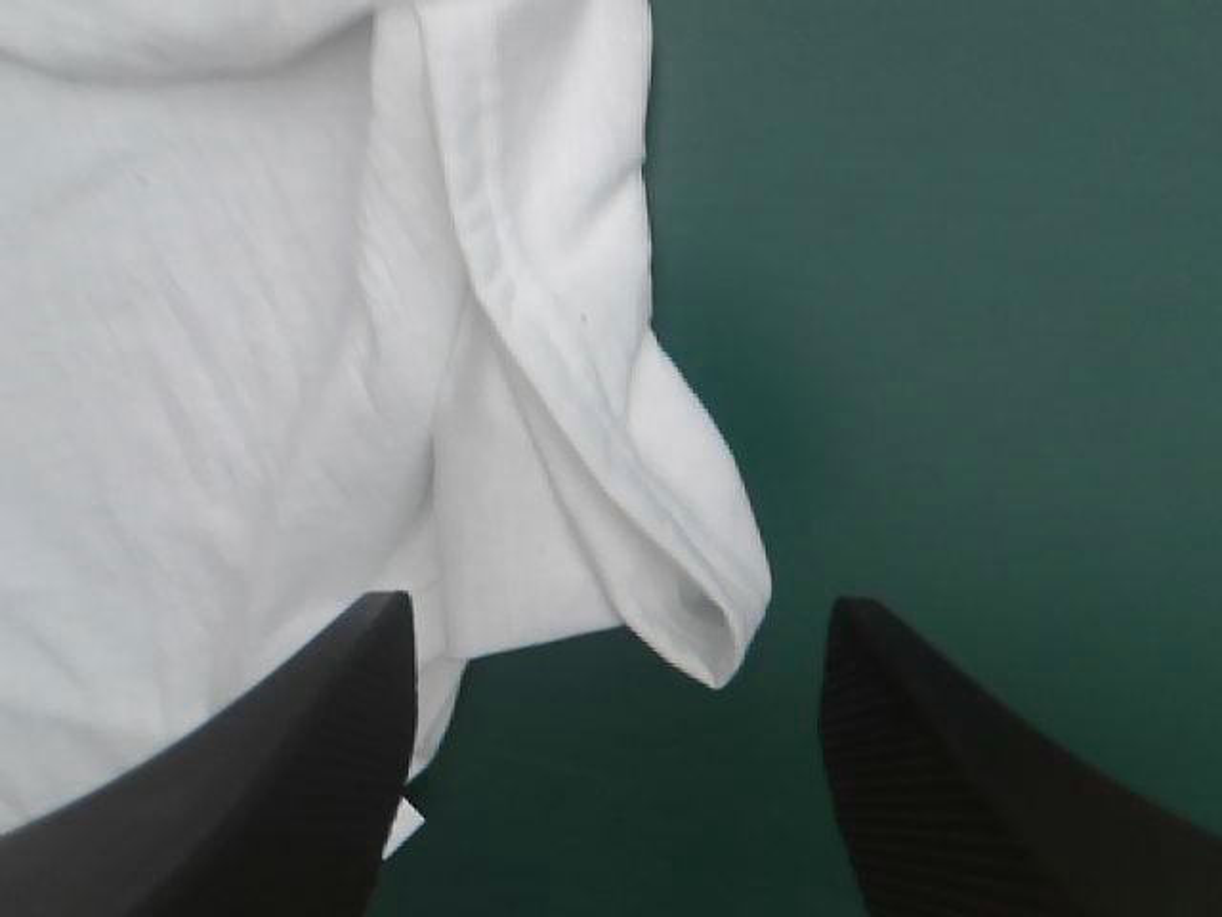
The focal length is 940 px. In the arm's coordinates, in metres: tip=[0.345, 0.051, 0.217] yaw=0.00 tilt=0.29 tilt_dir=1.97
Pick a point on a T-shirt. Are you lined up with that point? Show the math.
T-shirt: pixel (669, 554)
Going straight down, the gripper lands at: (664, 502)
Gap right in the picture ≈ 0.001 m
Gap up in the picture ≈ -0.014 m
Picture right, in the arm's axes = (cos(yaw), sin(yaw)) = (cos(0.00), sin(0.00)) = (1.000, 0.000)
Picture up, in the arm's axes = (-sin(yaw), cos(yaw)) = (0.000, 1.000)
Move = gap right × picture right + gap up × picture up = 0.001 × (1.000, 0.000) + (-0.014) × (0.000, 1.000) = (0.001, -0.014) m
New position = tip + move = (0.345, 0.051) + (0.001, -0.014) = (0.346, 0.037) m
Distance to move = √(0.001² + (-0.014)²) = 0.014 m
Lined up (within 0.02 m)? 0.014 < 0.02, so yes
